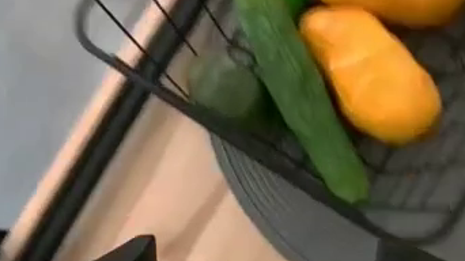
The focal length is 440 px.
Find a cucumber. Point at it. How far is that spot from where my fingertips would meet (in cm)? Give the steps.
Where the fingertips would meet: at (276, 259), depth ≈ 11.0 cm
Cucumber: at (288, 71), depth ≈ 28.5 cm
Ahead = object depth - fingertip depth = 28.5 - 11.0 = 17.5 cm
Right of the fingertips ≈ 2.5 cm
Down from the fingertips ≈ -9.1 cm
Total distance = √(ahead² + right² + down²) = √(17.5² + 2.5² + (-9.1)²) = 19.9 cm
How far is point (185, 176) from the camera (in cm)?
34.4
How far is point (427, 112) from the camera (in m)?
0.281
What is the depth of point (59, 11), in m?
1.380
